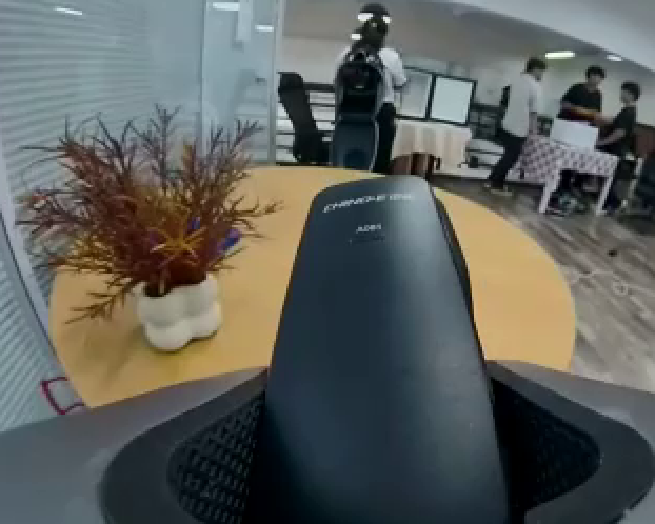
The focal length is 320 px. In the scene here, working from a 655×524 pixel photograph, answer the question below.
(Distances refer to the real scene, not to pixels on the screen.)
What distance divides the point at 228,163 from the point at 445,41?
480.8 cm

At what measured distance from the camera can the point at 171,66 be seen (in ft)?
3.310

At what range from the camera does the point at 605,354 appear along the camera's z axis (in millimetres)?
1253

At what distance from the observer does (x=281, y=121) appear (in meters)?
3.470

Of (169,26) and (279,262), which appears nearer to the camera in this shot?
(279,262)

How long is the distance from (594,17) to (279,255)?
4865mm

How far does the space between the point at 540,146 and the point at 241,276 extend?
352.4 centimetres

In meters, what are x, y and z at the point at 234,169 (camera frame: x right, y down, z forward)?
(-0.101, -0.097, 0.328)

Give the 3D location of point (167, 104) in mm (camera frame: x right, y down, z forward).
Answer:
(-614, -563, 1050)

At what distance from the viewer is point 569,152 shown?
2498 mm

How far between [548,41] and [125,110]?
17.931 feet

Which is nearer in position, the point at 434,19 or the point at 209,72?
the point at 209,72

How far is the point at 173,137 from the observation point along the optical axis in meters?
1.148

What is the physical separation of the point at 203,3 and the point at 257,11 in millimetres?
1074

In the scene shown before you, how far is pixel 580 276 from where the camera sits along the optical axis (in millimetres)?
1855

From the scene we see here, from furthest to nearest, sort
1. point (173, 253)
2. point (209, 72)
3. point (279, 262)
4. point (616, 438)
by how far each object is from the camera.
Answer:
point (209, 72) → point (279, 262) → point (173, 253) → point (616, 438)

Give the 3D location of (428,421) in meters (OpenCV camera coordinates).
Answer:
(0.024, 0.041, 0.076)

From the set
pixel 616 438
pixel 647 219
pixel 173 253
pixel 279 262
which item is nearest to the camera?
pixel 616 438

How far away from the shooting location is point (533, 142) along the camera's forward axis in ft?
9.417

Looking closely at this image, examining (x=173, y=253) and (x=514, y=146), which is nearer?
(x=173, y=253)

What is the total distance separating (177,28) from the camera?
966 mm

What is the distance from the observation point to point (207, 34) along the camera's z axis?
4.015 feet

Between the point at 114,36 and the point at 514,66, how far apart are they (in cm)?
505.9
